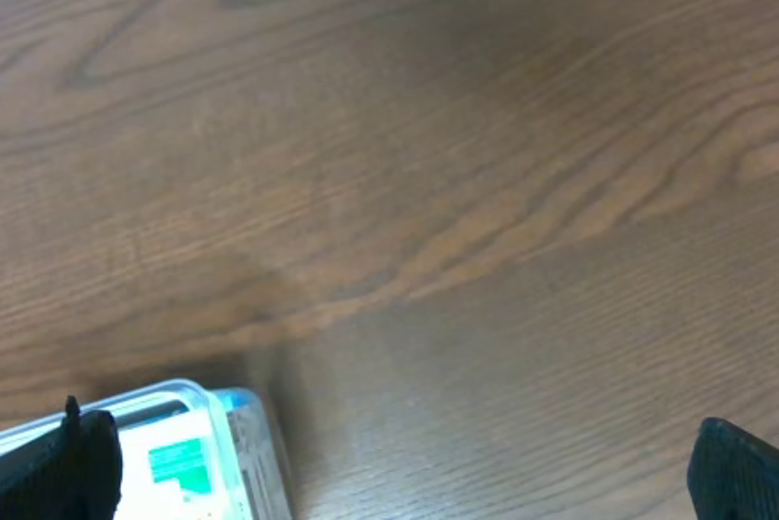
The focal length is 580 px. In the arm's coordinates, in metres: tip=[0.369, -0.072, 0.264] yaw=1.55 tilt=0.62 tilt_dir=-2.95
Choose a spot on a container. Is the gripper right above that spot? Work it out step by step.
Container: at (203, 517)
Spot straight below the gripper: (471, 384)
Offset right in the picture ≈ -0.150 m
Offset up in the picture ≈ -0.075 m
Picture right, in the arm's axes = (cos(yaw), sin(yaw)) = (cos(1.55), sin(1.55)) = (0.021, 1.000)
Picture up, in the arm's axes = (-sin(yaw), cos(yaw)) = (-1.000, 0.021)
Move = offset right × picture right + offset up × picture up = -0.150 × (0.021, 1.000) + (-0.075) × (-1.000, 0.021) = (0.072, -0.152) m
Goal = tip + move = (0.369, -0.072) + (0.072, -0.152) = (0.441, -0.224) m
Length of the move = √(0.072² + (-0.152)²) = 0.168 m
Lined up (within 0.02 m)? 0.168 ≥ 0.02, so no
